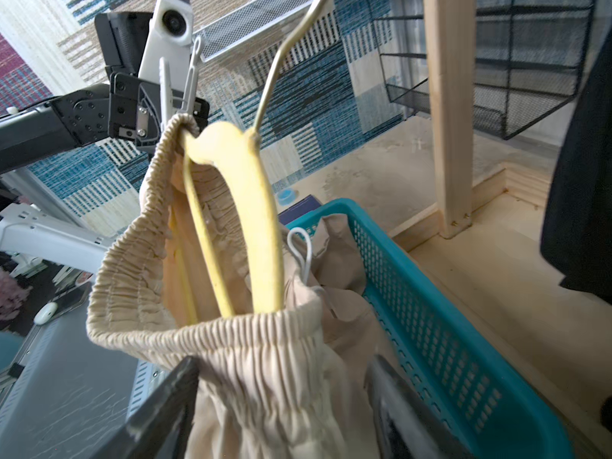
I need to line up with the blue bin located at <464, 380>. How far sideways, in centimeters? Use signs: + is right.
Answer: 16.8
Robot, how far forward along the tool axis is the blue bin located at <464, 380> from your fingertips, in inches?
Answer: 3.7
